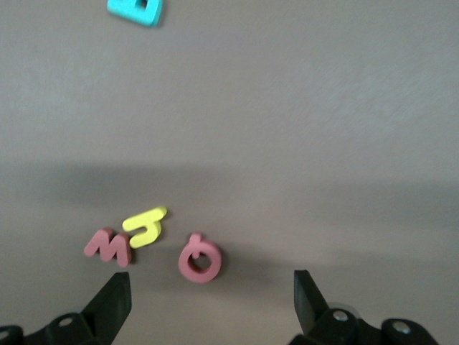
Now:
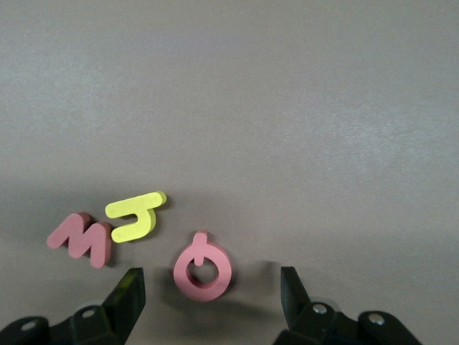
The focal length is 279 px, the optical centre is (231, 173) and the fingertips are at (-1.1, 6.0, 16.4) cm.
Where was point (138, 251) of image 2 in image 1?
[151, 250]
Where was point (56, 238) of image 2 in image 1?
[90, 248]
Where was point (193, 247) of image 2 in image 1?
[191, 245]
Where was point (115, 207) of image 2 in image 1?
[129, 222]
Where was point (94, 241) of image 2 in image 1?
[118, 248]
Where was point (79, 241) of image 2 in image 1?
[107, 249]
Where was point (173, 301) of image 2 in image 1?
[181, 283]
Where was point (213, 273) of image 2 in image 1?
[208, 262]
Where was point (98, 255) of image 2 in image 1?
[122, 257]
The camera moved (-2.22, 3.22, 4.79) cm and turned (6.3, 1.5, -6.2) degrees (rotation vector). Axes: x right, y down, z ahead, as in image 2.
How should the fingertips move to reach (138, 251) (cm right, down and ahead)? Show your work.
Same point in image 1: (151, 250)
Lens distortion: small
Corrected for the turn = (151, 250) rotated by (-6.3, -1.5, 6.2) degrees = (130, 275)
Shift in y = 275 − 251 = 24 px
Pixels from centre = 275 − 173 = 102 px
Depth = (focal length × move down − pixels from centre × move ahead) ÷ shift = (279 × 3.22 − 102 × 4.79) ÷ 24 = (898.38 − 488.58) ÷ 24 = 409.8 ÷ 24 = 17.1 cm
Right of the camera = (x − centre x) × depth ÷ focal length = (138 − 231) × 17.1 ÷ 279 = -5.7 cm
Down from the camera = (y − centre y) × depth ÷ focal length = (251 − 173) × 17.1 ÷ 279 = 4.8 cm
From the fingertips = (right, down, depth) − fingertips = (-5.7, 4.8, 17.1) − (-1.1, 6.0, 16.4) = (-4.6, -1.2, 0.7) cm
Between the fingers? maybe
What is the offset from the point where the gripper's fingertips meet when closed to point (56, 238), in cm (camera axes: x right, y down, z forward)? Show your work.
Same point in image 1: (90, 248)
Lens distortion: small
Corrected for the turn = (90, 248) rotated by (-6.3, -1.5, 6.2) degrees = (66, 266)
Shift in y = 266 − 238 = 28 px
Pixels from centre = 266 − 173 = 93 px
Depth = (focal length × move down − pixels from centre × move ahead) ÷ shift = (279 × 3.22 − 93 × 4.79) ÷ 28 = (898.38 − 445.47) ÷ 28 = 452.91 ÷ 28 = 16.2 cm
Right of the camera = (x − centre x) × depth ÷ focal length = (56 − 231) × 16.2 ÷ 279 = -10.2 cm
Down from the camera = (y − centre y) × depth ÷ focal length = (238 − 173) × 16.2 ÷ 279 = 3.8 cm
From the fingertips = (right, down, depth) − fingertips = (-10.2, 3.8, 16.2) − (-1.1, 6.0, 16.4) = (-9.1, -2.2, -0.2) cm
Between the fingers? no
